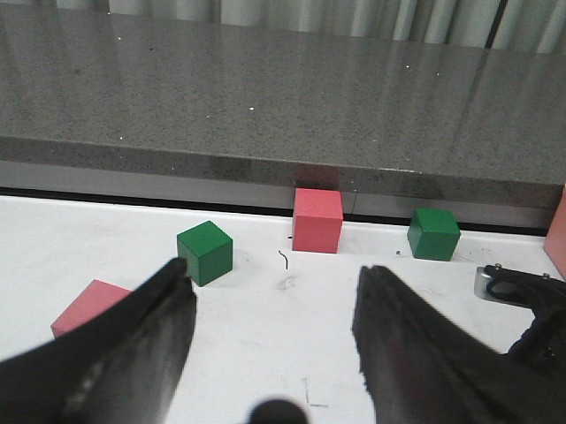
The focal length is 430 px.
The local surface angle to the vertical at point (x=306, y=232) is 2 degrees.
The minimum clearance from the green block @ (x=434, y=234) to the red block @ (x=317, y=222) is 4 inches.
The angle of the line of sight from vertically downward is 53 degrees.
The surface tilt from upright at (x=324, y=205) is 89 degrees.
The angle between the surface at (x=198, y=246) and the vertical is 88 degrees.
